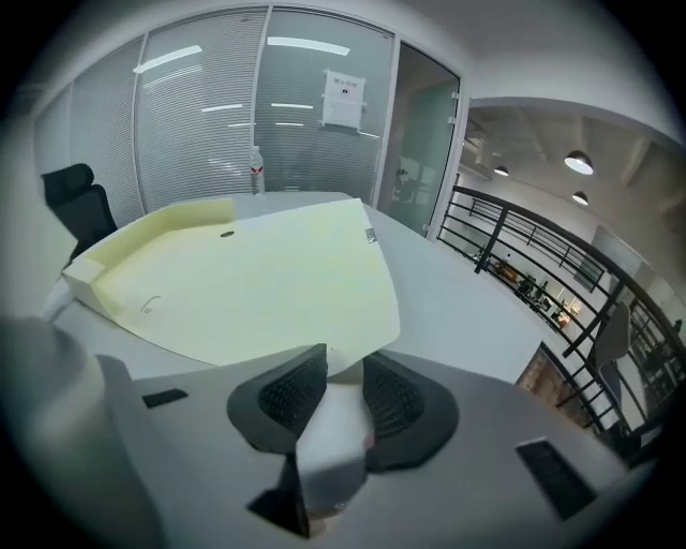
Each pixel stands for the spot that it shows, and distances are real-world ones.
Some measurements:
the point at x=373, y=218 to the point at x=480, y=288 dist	355 millimeters
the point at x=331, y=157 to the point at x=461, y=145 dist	1575 millimeters
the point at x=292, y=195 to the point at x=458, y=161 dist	2016 millimeters
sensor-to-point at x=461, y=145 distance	1350 millimeters
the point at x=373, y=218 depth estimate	487 millimeters
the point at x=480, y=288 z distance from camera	226 millimeters
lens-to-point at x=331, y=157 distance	1177 millimeters
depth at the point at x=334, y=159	1195 millimeters
